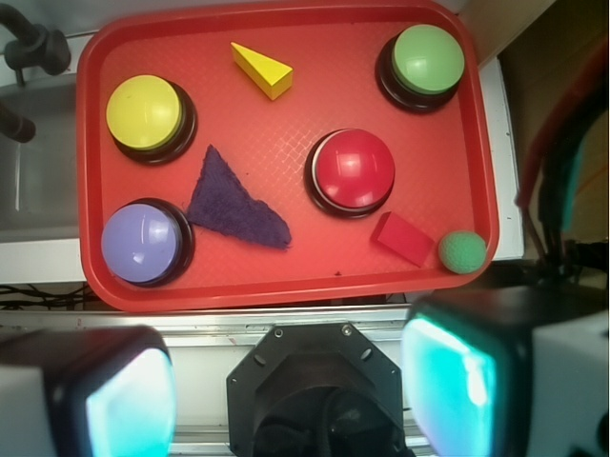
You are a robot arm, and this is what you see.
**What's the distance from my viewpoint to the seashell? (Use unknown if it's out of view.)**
unknown

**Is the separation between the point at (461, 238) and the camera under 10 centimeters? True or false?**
false

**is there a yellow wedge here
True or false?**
true

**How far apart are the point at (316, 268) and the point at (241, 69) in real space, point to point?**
21.9 centimeters

